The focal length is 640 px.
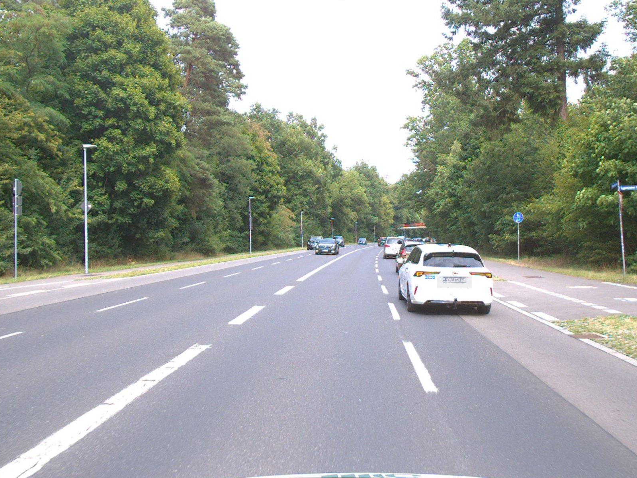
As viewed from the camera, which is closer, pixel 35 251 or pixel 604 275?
pixel 604 275

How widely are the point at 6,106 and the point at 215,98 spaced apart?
77.2ft

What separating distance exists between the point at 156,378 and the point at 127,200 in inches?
1227

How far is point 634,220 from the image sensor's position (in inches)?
1221

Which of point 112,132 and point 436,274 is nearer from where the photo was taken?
point 436,274

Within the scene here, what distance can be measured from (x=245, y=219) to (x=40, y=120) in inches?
1919

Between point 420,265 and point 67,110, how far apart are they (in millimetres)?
27007

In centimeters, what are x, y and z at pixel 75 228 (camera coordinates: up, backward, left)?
(52, -3483, 1300)

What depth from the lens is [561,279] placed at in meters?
24.1

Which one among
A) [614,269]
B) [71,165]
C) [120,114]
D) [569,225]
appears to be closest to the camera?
[614,269]

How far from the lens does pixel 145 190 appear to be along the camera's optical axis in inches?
1436

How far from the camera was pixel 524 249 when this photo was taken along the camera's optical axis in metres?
46.3

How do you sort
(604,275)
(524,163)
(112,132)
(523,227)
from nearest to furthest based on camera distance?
(604,275) < (112,132) < (523,227) < (524,163)

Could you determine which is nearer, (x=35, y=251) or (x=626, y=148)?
(x=626, y=148)

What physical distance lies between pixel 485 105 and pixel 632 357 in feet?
96.5

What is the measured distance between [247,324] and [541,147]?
3794 centimetres

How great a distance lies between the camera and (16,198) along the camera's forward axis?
28218 mm

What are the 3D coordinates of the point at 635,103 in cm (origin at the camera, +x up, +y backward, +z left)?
(535, -2632, -1317)

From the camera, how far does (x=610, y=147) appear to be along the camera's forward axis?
26.4 metres

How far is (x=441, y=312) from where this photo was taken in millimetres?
13741

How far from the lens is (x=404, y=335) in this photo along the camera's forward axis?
33.7 ft

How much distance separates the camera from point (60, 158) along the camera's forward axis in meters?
32.6

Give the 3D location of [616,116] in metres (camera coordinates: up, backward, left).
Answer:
(4.83, -26.24, -12.33)
